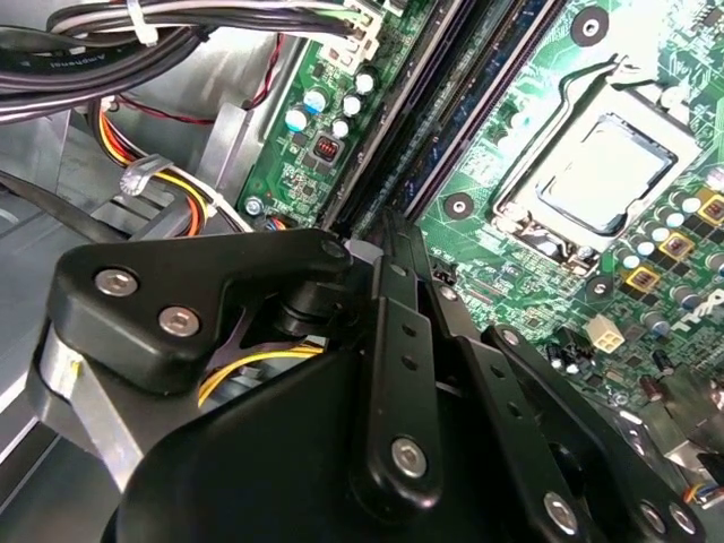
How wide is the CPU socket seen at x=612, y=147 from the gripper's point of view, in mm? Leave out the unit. 53
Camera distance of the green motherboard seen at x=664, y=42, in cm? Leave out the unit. 14.7
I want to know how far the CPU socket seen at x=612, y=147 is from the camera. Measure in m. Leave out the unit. 0.161
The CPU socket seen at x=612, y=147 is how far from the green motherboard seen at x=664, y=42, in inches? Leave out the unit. 1.4
